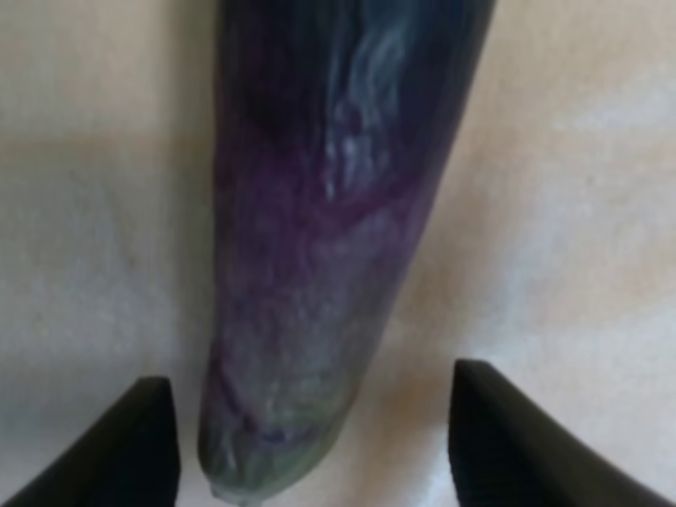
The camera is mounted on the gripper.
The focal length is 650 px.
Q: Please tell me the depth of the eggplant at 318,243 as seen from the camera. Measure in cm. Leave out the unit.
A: 9.5
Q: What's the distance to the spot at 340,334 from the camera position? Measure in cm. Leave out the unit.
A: 10.3
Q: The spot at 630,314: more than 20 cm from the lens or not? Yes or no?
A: No
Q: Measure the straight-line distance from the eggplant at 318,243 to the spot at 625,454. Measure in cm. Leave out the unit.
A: 9.1
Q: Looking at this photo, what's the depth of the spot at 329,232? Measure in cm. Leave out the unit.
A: 9.4
